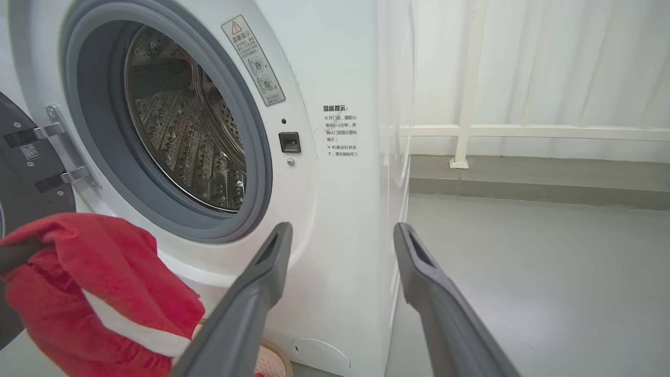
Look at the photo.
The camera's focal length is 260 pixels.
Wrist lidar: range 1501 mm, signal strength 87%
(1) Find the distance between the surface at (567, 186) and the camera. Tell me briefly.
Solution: 35.9 in or so.
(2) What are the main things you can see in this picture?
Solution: Washing machine, red and white cloth, railing, gripper jaws, floor
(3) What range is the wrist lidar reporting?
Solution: 1501 mm
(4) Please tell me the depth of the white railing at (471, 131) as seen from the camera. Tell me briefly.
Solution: Maybe 37.4 in.
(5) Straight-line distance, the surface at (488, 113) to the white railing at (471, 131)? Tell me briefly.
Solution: Somewhere around 4.4 in.
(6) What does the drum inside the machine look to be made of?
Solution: Metal
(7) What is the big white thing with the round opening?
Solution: A front-loading washing machine
